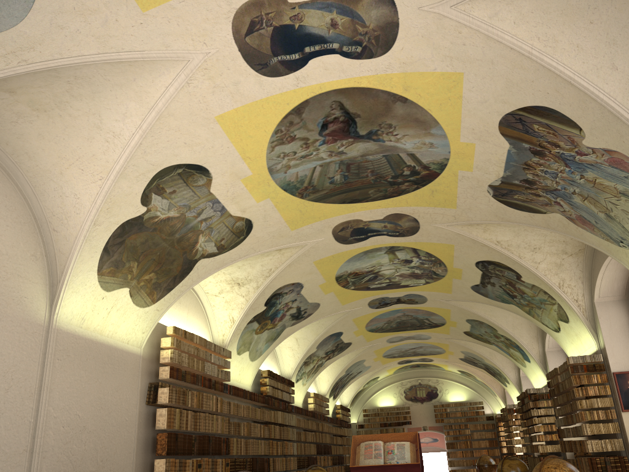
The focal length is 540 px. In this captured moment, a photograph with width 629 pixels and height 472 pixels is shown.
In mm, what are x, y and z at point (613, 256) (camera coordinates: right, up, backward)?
(6261, -203, -11410)

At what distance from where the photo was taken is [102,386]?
11.0 meters

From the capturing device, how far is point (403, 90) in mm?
9366

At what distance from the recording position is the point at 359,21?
7.93m

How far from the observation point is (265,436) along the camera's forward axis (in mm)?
19119

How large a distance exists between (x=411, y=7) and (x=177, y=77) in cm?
363

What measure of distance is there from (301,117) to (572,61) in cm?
453

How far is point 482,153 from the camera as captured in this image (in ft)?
35.4

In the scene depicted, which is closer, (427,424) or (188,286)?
(188,286)

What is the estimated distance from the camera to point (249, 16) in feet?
25.3

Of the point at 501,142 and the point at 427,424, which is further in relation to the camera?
the point at 427,424

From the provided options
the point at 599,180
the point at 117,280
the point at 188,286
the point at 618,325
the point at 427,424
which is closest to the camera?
the point at 599,180

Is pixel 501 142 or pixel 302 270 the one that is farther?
pixel 302 270

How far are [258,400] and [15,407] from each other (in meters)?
10.8

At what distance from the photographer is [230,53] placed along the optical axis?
8.28 meters

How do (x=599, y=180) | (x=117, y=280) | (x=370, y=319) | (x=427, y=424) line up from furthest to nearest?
(x=427, y=424) → (x=370, y=319) → (x=117, y=280) → (x=599, y=180)

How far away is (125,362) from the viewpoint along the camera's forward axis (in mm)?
11976

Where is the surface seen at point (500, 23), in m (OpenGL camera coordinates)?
(2.59, 3.11, -7.59)

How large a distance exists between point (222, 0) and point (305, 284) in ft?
38.0

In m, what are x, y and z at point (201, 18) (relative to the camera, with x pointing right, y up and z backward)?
(-1.57, 3.18, -7.56)

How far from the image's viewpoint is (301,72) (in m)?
8.92

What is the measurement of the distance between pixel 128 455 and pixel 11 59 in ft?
27.2

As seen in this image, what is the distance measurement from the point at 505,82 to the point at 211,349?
1049 cm
